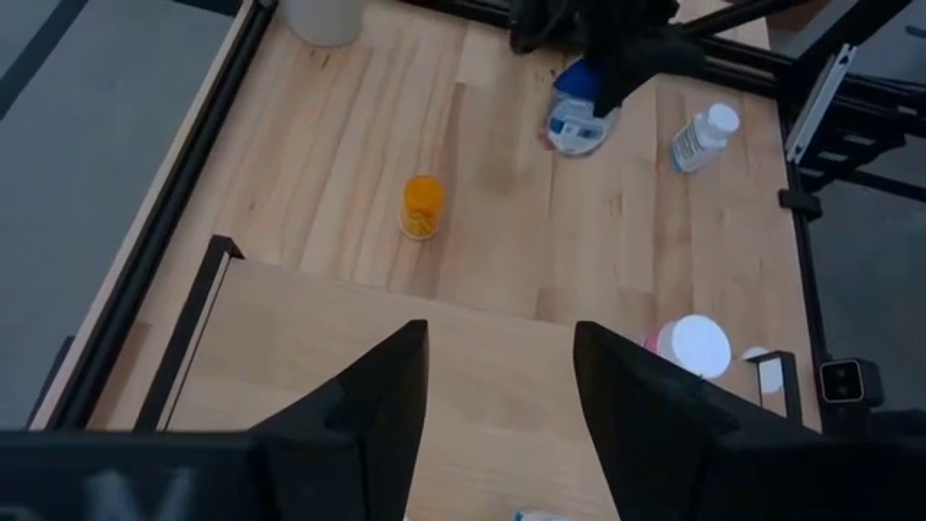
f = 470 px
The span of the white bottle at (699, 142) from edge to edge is 52 mm.
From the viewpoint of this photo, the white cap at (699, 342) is 279 mm away.
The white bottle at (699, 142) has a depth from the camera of 572 mm.
